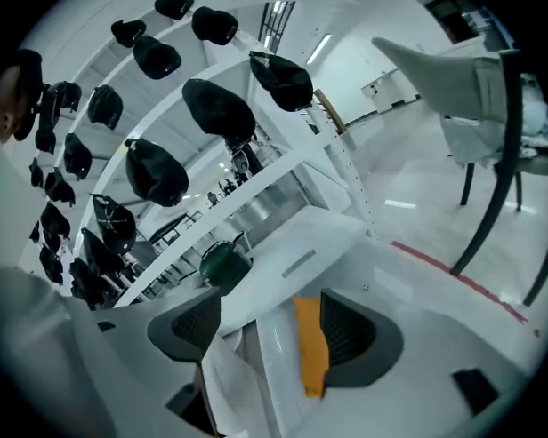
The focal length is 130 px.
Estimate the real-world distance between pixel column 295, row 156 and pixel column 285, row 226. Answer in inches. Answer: 26.7 inches.
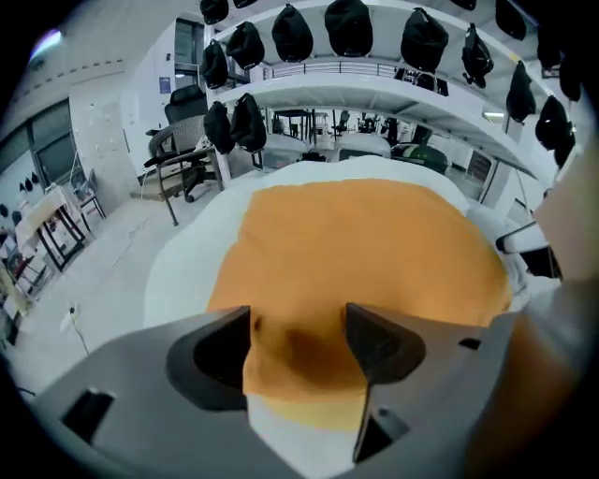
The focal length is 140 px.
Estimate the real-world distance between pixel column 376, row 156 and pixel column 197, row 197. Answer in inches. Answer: 53.3 inches.
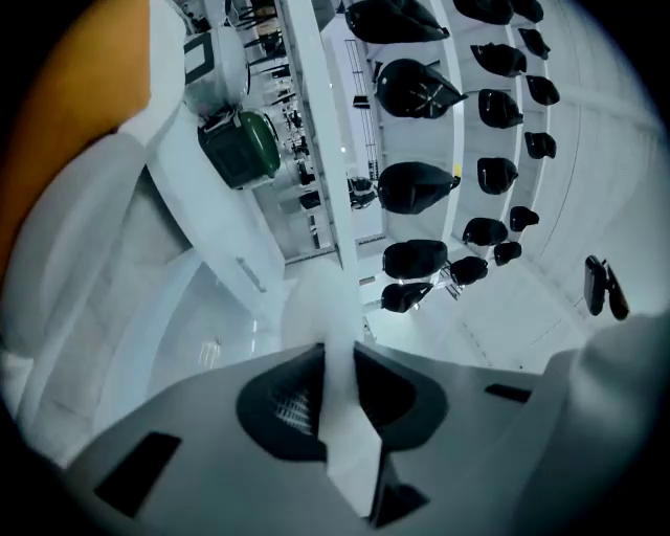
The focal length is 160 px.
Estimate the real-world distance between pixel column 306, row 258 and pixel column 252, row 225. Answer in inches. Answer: 19.8 inches.
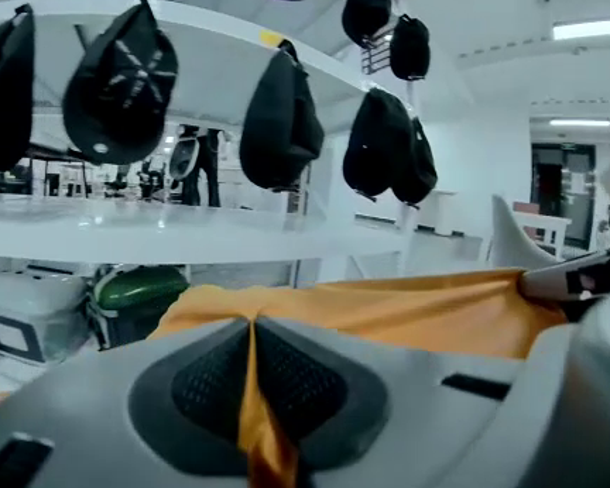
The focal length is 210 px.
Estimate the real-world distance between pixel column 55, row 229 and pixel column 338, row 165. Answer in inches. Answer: 43.4 inches.
